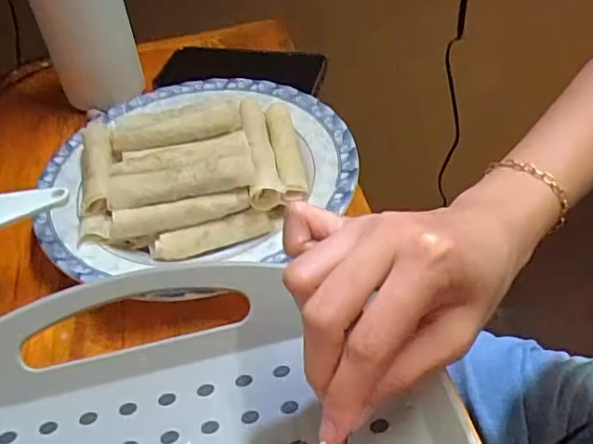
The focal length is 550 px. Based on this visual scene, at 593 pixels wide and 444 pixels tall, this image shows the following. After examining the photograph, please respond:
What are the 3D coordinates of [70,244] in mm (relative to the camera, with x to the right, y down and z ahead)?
(-144, 14, 352)

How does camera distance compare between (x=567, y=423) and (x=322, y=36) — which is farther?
(x=322, y=36)

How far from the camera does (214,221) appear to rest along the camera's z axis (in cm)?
36.0

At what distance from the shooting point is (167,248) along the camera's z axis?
35.4cm

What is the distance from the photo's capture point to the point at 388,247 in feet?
0.699

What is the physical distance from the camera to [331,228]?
24.4 cm

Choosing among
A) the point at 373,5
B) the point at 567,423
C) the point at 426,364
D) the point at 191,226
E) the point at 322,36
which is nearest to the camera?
the point at 426,364

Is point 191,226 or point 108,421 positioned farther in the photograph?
point 191,226

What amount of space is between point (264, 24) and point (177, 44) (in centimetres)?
9.6

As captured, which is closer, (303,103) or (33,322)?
(33,322)

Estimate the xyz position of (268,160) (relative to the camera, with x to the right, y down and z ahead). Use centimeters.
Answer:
(-1.9, -4.2, 37.5)

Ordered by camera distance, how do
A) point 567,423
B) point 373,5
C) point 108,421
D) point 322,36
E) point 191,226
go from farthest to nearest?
point 322,36 > point 373,5 > point 567,423 > point 191,226 > point 108,421

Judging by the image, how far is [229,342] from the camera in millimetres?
310

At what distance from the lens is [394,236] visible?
21.4cm

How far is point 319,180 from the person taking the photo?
379 mm

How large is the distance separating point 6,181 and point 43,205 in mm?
158

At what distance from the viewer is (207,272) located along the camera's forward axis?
0.309 metres

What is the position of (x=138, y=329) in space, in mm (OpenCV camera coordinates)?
(-96, 65, 334)

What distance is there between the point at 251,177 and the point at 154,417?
0.154 meters

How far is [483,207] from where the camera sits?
27.4 centimetres

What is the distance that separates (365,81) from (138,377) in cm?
62.1

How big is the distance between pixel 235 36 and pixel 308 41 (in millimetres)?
151

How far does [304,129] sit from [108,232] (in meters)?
0.163
